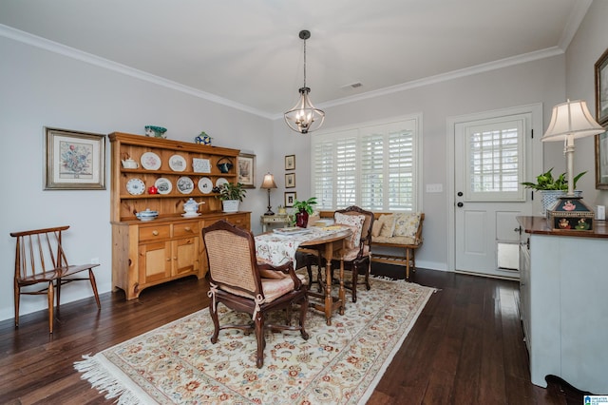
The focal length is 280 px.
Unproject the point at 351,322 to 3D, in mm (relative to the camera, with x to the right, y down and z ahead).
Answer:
(433, 1107, 2543)

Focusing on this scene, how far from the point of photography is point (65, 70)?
3150 mm

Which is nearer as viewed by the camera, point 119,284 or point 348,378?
point 348,378

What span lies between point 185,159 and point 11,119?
1867 mm

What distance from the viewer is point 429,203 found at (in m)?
4.28

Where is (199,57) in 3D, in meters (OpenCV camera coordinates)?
(-1.31, -1.81, 3.46)

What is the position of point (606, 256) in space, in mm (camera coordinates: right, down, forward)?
(1672, 297, 1525)

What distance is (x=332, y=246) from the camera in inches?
98.2

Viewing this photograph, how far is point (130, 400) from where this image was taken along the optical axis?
1.61 meters

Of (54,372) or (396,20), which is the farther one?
(396,20)

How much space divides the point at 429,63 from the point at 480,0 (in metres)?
1.22

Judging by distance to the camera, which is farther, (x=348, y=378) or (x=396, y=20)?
(x=396, y=20)

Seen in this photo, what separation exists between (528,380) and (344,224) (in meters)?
1.94

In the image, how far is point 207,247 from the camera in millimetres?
2143

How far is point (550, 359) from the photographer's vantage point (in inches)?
65.5

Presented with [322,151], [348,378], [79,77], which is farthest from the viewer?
[322,151]

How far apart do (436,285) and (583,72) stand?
2678mm

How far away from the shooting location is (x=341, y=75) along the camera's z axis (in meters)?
4.03

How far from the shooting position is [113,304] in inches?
121

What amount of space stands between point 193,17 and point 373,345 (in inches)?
133

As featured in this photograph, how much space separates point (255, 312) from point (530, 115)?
13.4ft

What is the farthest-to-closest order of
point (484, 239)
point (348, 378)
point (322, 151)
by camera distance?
point (322, 151) > point (484, 239) > point (348, 378)

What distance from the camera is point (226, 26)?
282 centimetres
